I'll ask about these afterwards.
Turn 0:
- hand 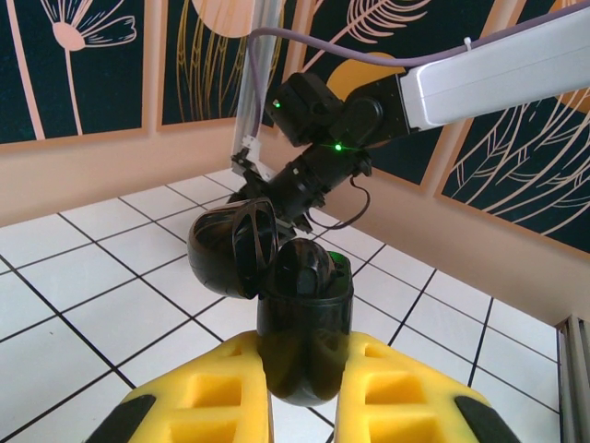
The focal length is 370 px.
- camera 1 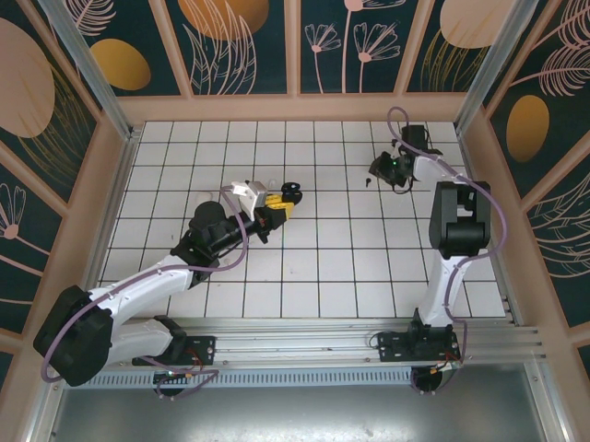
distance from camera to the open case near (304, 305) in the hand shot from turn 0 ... 2.7 in.
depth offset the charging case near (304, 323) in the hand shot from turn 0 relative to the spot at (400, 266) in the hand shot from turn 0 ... -22.4 in.
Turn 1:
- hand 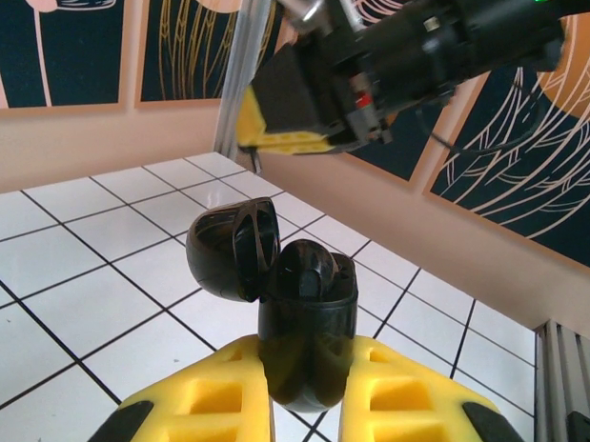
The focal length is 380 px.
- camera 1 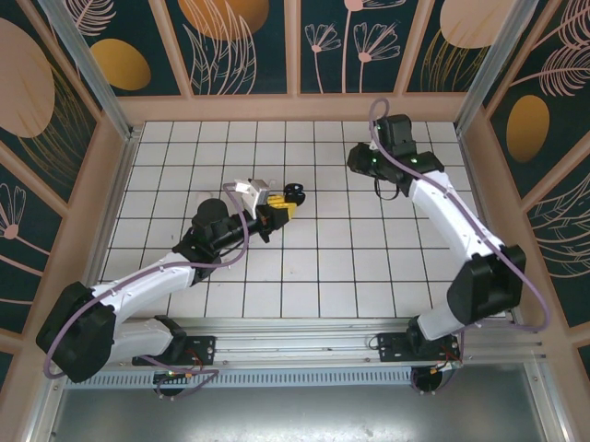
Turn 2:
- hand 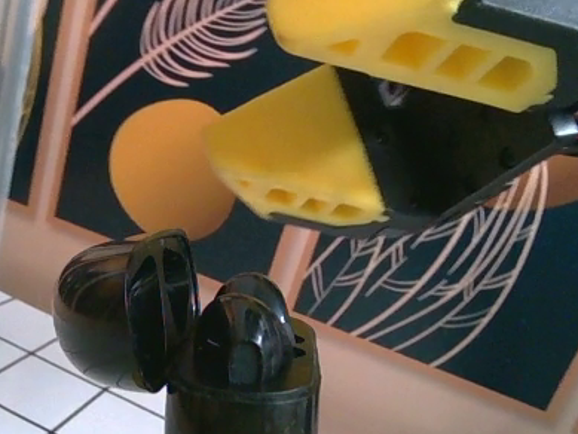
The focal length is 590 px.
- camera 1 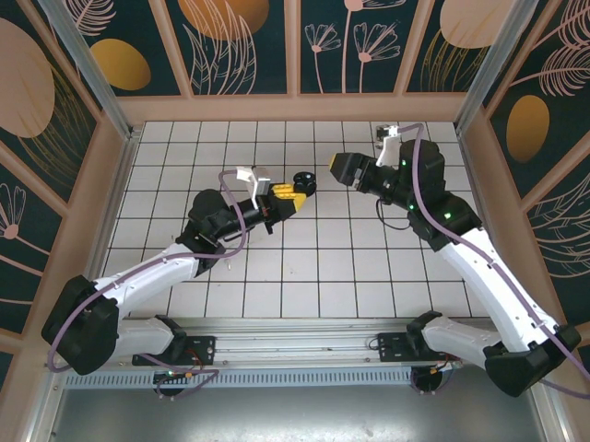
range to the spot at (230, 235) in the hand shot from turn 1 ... 2.8 in.
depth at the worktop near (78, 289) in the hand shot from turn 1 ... 16.0 in.
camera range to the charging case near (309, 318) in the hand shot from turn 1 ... 2.7 in.
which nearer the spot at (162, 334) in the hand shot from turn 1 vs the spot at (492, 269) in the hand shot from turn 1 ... The spot at (162, 334) in the hand shot from turn 1.
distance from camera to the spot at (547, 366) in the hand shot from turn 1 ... 20.9 in.
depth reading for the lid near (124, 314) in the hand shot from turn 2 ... 2.8 in.
